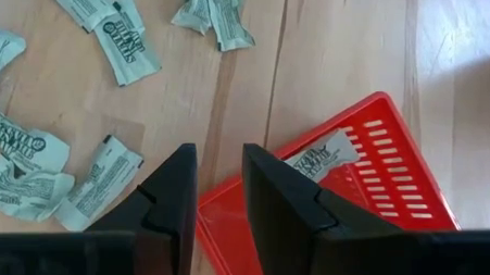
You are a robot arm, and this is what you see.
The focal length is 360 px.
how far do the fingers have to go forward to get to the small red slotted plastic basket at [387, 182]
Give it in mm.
119 mm
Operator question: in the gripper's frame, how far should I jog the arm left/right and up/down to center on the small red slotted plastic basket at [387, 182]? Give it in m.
right by 0.127 m, down by 0.085 m
